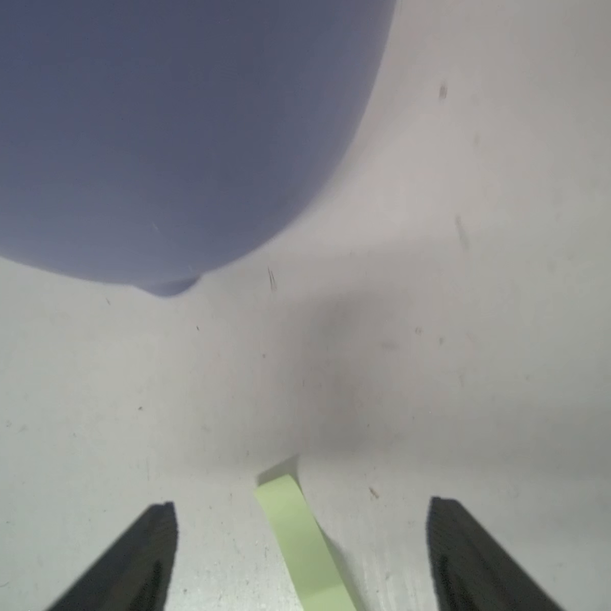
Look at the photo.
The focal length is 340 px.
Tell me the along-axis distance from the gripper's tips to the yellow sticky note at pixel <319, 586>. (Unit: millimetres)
Approximately 20 millimetres.

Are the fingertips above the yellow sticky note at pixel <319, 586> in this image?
Yes.

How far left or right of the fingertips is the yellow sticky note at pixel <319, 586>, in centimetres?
Right by 1.4 centimetres.

